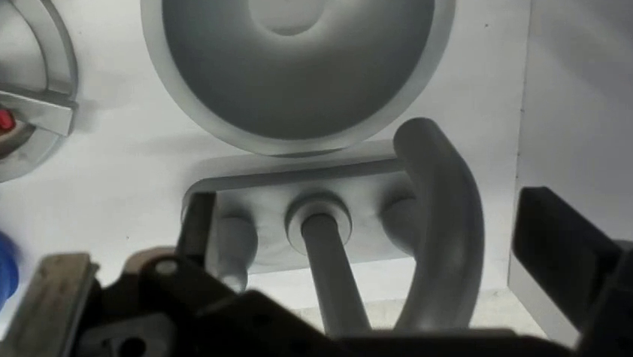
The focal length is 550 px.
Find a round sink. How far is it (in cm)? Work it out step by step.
Location: (287, 84)
Endpoints: (141, 18), (453, 18)
Apparent size = 453 - 141 = 312 px
Actual size ≈ 16.3 cm
Distance = focal length * actual size / apparent size = 550 * 16.3 / 312 = 28.7 cm
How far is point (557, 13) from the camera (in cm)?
27.7
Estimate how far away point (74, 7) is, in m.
0.280
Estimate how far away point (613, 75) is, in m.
0.243
